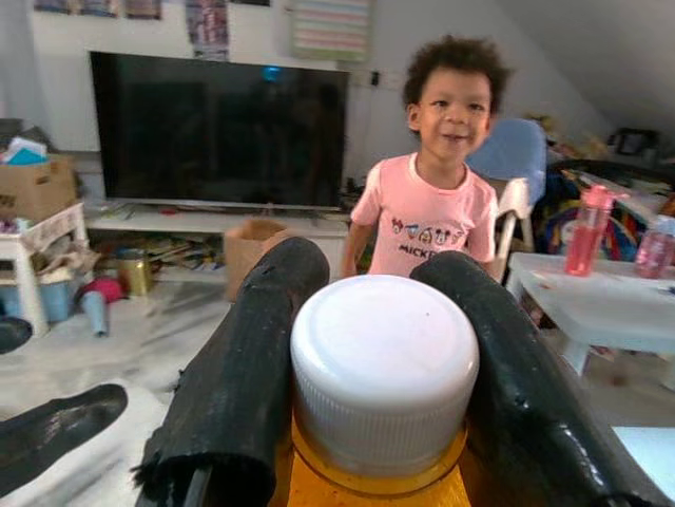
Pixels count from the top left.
The scene depth at the spot at pixel x=449, y=451 is 6.8 cm.
The range from the camera to the spot at pixel x=312, y=383 is 6.1 cm.
From the camera's viewpoint, the closer of the spot at pixel x=365, y=342 and the spot at pixel x=493, y=114 is the spot at pixel x=365, y=342.
The distance of the spot at pixel x=312, y=383 from the spot at pixel x=52, y=243 is about 194.3 cm.
Measured from the camera, the spot at pixel x=476, y=237 is 98.9 cm away.
The depth of the spot at pixel x=296, y=412 is 6.6 cm.
